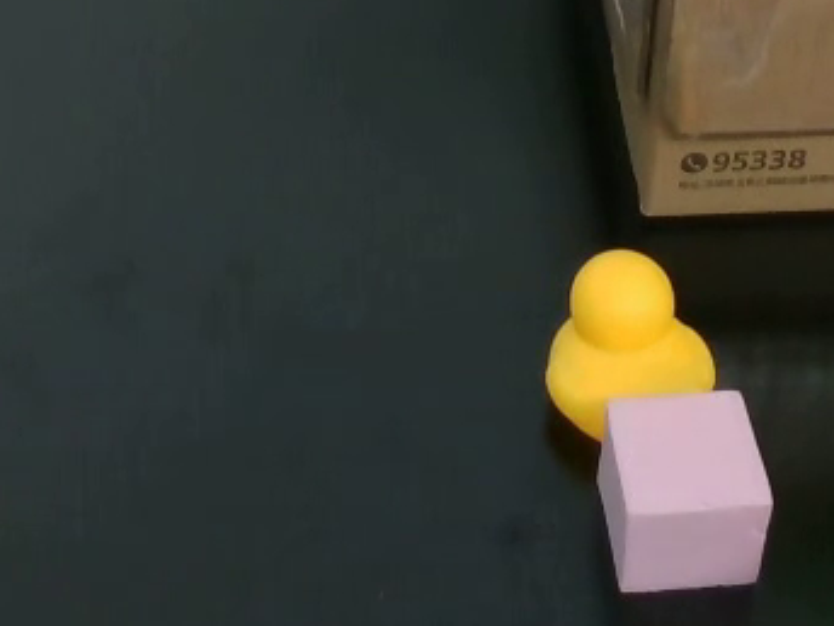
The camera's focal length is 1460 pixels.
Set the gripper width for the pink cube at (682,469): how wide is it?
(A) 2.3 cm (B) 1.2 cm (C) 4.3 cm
C
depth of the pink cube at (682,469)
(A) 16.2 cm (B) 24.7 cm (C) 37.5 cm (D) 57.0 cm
C
